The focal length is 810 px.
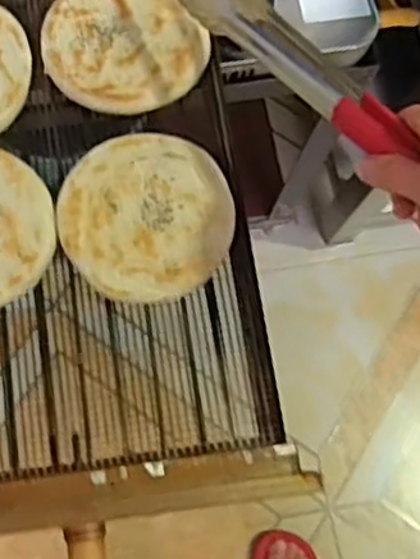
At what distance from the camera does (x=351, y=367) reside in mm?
1389

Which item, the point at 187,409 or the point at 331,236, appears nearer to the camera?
the point at 187,409

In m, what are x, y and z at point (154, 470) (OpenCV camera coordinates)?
(-0.035, 0.117, 0.516)

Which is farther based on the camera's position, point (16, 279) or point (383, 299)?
point (383, 299)

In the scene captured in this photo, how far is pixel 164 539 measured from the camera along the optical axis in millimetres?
1273

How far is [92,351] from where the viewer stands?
593 mm

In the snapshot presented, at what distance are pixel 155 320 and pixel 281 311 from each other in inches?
31.06

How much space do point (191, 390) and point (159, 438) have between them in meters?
0.040

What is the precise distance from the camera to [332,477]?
53.01 inches

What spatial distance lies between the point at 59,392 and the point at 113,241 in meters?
0.114

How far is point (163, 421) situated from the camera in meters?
0.587

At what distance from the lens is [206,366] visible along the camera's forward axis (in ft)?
1.967

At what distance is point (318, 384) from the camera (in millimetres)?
1375

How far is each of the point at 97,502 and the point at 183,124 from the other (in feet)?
0.962

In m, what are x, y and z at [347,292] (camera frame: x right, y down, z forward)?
(0.232, 0.019, 1.408)

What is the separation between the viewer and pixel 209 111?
63.0cm

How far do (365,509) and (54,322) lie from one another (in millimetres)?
901

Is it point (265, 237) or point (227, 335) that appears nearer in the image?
point (227, 335)

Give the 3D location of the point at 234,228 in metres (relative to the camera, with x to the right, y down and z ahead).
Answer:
(0.018, -0.038, 0.592)

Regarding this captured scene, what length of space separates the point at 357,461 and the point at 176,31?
93.2cm

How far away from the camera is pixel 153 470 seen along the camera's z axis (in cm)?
51.6
